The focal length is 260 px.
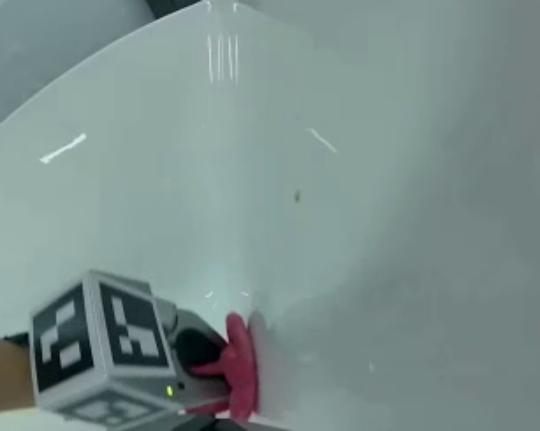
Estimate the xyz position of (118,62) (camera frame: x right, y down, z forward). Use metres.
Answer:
(-0.201, -0.230, 0.334)

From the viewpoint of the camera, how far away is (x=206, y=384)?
0.667 ft

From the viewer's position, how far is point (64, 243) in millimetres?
379

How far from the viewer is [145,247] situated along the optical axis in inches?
16.18

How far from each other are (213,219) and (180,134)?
138 millimetres

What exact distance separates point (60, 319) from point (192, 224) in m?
0.308

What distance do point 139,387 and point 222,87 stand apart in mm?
367

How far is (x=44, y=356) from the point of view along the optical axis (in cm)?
10.4

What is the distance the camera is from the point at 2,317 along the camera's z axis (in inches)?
14.50

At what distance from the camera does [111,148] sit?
0.368 m

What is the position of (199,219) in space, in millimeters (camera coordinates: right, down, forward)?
(-112, 3, 419)

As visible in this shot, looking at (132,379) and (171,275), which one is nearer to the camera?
(132,379)

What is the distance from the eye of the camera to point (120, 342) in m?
0.113

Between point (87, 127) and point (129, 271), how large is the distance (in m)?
0.245

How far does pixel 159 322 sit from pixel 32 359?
0.285 ft

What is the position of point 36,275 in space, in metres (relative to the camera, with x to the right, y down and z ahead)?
(-0.436, 0.088, 0.375)

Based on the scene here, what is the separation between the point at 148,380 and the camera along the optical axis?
0.114 metres

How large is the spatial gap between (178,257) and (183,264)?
0.050 feet

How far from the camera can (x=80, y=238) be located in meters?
0.384

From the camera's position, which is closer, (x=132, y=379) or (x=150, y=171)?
(x=132, y=379)
